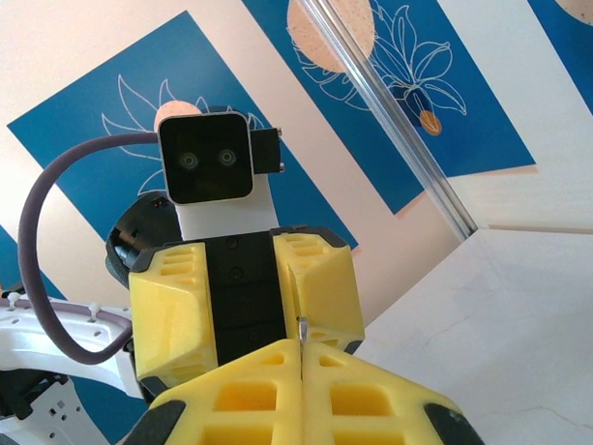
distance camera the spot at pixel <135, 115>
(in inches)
roughly 30.0 inches
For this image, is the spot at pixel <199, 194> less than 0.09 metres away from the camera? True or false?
false
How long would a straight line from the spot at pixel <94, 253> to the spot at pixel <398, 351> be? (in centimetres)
roughly 60.6 centimetres
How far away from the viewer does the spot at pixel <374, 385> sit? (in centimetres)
roughly 7.0 centimetres
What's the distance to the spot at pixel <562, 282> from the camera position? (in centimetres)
roughly 54.2 centimetres
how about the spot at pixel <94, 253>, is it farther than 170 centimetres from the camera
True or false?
false
